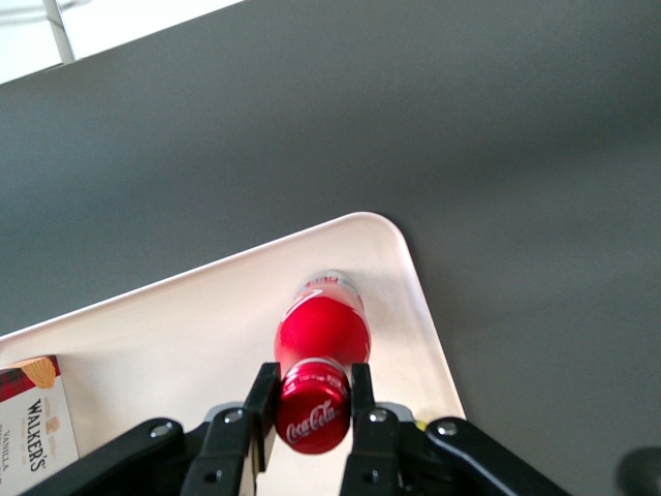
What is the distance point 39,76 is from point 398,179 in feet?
0.998

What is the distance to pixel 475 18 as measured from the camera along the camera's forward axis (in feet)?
1.011

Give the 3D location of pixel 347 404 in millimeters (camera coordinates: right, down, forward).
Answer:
(4, 52, 133)

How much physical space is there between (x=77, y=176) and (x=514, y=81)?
1.173 ft

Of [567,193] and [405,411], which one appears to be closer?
[405,411]

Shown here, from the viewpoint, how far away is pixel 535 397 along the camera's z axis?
309 mm

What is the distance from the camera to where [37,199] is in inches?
12.75

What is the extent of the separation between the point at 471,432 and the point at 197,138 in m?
0.295

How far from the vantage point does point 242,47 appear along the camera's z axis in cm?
31.6

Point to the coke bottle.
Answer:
(318,357)

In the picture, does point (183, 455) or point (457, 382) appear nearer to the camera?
point (183, 455)

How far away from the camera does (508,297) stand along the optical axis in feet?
1.013

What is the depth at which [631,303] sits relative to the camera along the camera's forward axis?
12.00 inches

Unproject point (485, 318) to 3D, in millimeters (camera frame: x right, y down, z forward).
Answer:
(118, 55, 310)

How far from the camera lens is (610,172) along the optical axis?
0.999 feet

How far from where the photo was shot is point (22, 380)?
284 mm

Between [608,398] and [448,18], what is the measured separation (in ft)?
1.056

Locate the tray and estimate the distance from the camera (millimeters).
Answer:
[177,331], 319 millimeters

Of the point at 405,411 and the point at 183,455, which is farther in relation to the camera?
the point at 405,411
